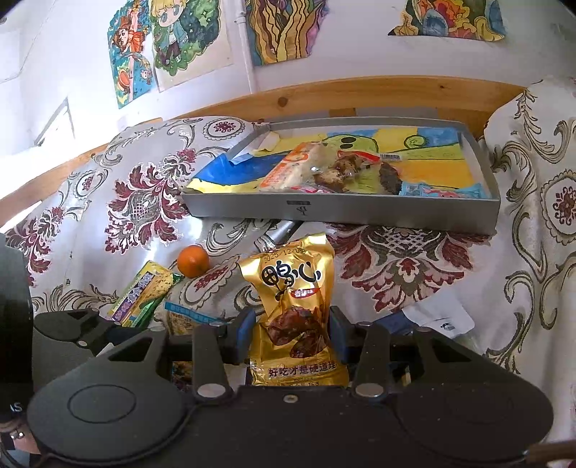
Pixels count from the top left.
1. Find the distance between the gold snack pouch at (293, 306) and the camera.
14.2 centimeters, roughly.
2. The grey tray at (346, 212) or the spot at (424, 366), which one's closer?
That's the spot at (424, 366).
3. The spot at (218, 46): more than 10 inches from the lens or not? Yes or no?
Yes.
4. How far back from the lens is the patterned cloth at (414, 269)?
Its depth is about 18.9 centimeters.
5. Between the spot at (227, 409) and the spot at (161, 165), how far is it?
Roughly 41.7 centimeters in a straight line.
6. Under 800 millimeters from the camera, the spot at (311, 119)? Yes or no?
Yes.
